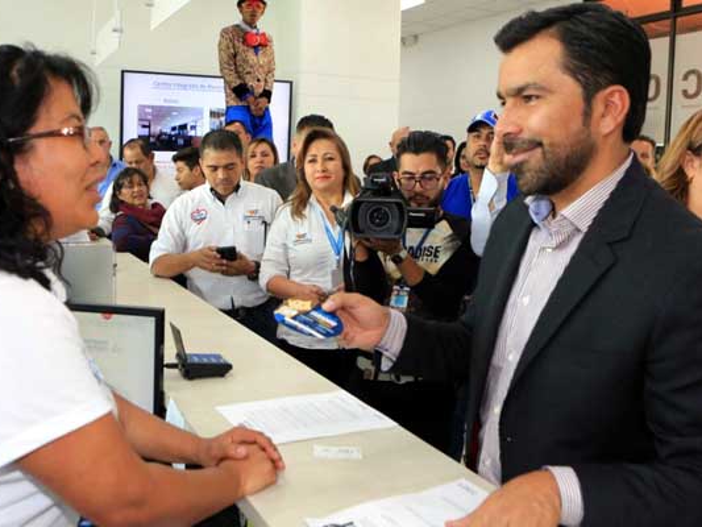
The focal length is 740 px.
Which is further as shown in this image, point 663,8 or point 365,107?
point 663,8

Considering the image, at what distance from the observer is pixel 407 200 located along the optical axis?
9.34ft

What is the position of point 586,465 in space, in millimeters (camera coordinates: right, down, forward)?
(358, 308, 1163)

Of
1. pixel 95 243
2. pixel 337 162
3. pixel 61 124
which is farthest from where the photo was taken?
pixel 337 162

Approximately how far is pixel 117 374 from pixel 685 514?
52.8 inches

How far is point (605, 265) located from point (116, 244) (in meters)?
3.83

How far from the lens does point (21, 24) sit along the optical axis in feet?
25.2

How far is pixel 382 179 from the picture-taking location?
8.11 feet

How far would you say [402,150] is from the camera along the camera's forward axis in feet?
9.47

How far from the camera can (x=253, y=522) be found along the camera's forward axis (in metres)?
1.33

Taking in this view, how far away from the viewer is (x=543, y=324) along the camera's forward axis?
1.32 metres

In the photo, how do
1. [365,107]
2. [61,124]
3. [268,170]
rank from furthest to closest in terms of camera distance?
[365,107], [268,170], [61,124]

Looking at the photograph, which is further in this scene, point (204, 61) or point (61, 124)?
point (204, 61)

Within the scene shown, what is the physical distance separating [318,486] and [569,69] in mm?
894

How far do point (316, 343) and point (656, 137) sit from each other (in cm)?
769

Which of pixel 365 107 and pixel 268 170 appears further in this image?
pixel 365 107

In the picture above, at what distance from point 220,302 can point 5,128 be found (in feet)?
8.43

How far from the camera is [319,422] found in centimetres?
176

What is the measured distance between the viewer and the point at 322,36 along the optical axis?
7.41m

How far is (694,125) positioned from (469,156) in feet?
4.49

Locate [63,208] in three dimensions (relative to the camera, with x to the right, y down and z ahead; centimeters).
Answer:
(-44, -8, 112)

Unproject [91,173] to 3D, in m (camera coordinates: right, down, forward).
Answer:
(-0.42, -0.14, 1.16)

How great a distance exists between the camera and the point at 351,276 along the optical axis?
275cm
